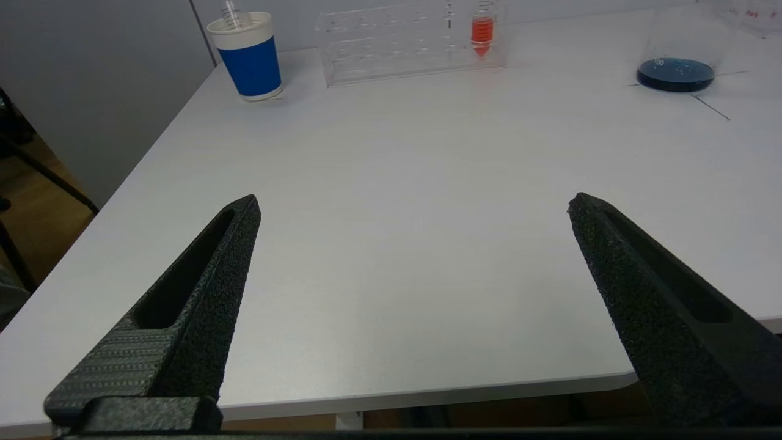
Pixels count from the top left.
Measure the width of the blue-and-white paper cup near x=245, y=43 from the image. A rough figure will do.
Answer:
7 centimeters
